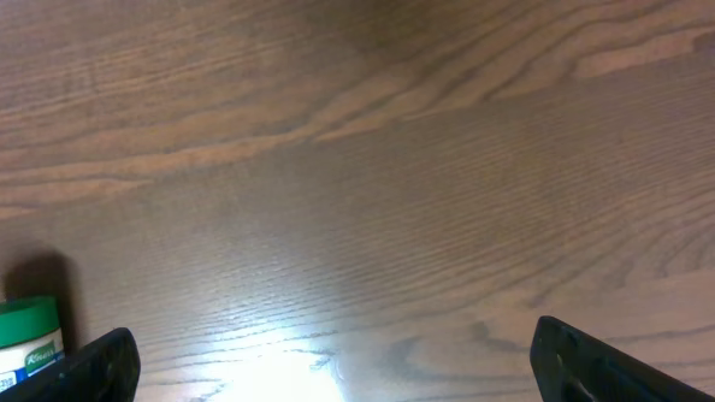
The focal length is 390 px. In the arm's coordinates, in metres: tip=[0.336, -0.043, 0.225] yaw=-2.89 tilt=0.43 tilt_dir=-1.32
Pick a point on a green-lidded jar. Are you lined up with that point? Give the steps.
Green-lidded jar: at (5, 336)
Where the gripper would land: (327, 257)
Gap right in the image ≈ -0.228 m
Gap up in the image ≈ -0.052 m
Image right, in the arm's axes = (cos(yaw), sin(yaw)) = (cos(-2.89), sin(-2.89)) = (-0.969, -0.249)
Image up, in the arm's axes = (-sin(yaw), cos(yaw)) = (0.249, -0.969)
Move = gap right × image right + gap up × image up = -0.228 × (-0.969, -0.249) + (-0.052) × (0.249, -0.969) = (0.208, 0.107) m
New position = tip + move = (0.336, -0.043) + (0.208, 0.107) = (0.544, 0.064) m
Length of the move = √(0.208² + 0.107²) = 0.234 m
Lined up (within 0.02 m)? 0.234 ≥ 0.02, so no
